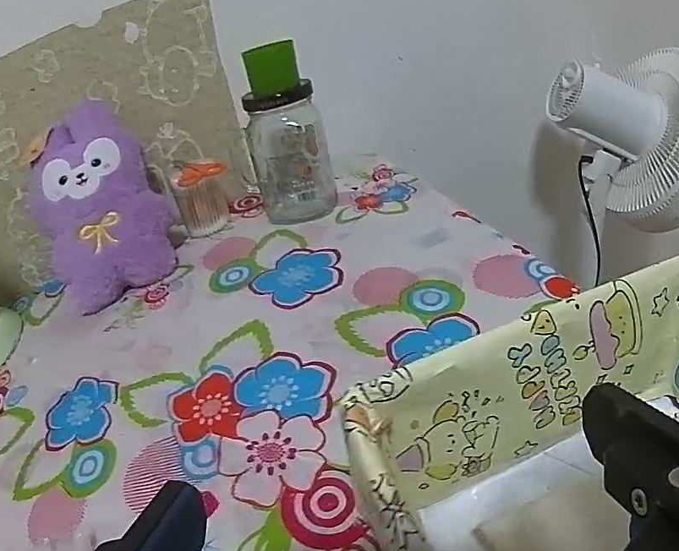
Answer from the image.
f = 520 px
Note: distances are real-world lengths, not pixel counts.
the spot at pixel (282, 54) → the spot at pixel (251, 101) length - 55 mm
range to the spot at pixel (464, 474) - 223 mm
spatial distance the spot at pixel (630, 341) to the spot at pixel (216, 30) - 547 mm
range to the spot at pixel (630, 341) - 219 mm
